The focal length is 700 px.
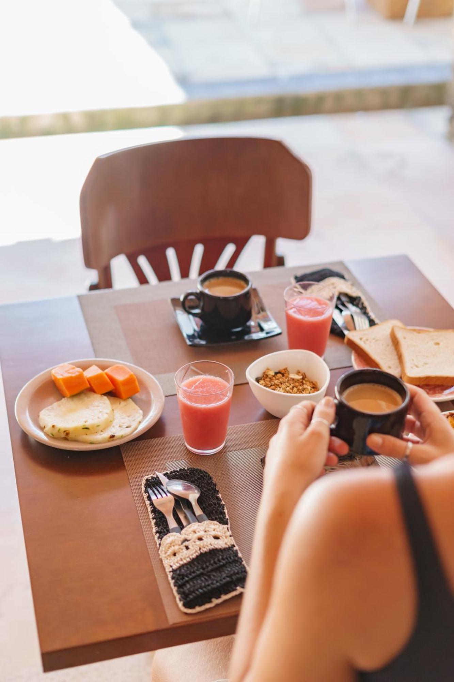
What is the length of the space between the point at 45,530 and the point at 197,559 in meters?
0.22

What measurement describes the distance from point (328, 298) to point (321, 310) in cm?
13

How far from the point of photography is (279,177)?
6.07 ft

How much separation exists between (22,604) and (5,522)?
0.91 ft

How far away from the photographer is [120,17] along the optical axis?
4.68 m

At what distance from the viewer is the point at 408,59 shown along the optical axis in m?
5.28

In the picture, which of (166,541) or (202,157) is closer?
(166,541)

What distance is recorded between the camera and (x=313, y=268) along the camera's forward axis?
1.60m

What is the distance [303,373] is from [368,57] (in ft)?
15.3

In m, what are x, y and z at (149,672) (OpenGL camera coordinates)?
(-0.18, -0.75, -1.60)

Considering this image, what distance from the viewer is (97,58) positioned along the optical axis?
4.69 meters

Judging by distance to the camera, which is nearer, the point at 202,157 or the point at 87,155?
the point at 202,157

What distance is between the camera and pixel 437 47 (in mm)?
5316

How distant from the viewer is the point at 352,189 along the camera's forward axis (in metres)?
3.94

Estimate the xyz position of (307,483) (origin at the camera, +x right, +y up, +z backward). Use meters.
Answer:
(0.09, -0.15, -0.76)

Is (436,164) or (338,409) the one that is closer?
(338,409)

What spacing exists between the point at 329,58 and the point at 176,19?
1160 mm

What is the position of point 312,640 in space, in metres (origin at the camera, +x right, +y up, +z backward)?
(0.07, -0.24, -0.56)

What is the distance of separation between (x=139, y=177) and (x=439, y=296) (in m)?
0.79

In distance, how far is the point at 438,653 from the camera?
586 millimetres

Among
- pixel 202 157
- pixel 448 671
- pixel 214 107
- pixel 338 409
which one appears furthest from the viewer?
pixel 214 107

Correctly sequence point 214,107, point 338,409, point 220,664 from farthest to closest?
point 214,107, point 220,664, point 338,409

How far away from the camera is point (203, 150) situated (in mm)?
1831
